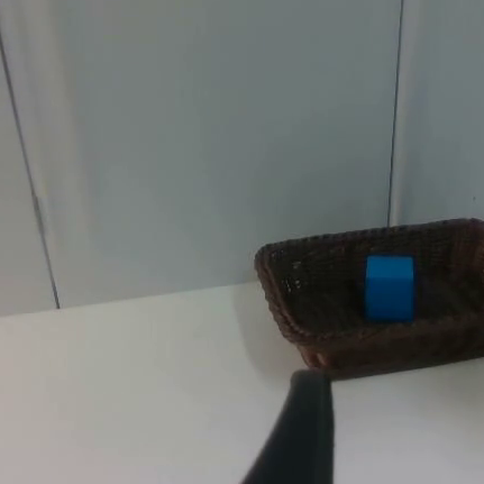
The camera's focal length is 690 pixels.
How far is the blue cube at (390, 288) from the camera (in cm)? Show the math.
True size ~ 4.9 cm
Opposite edges: (365, 288), (413, 288)
Size in pixels = 413 - 365 = 48 px
Depth = focal length * true size / size in pixels = 690 * 4.9 / 48 = 70.4 cm
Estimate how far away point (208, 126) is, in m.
0.725
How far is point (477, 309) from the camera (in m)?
0.756
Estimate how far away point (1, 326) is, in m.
0.764
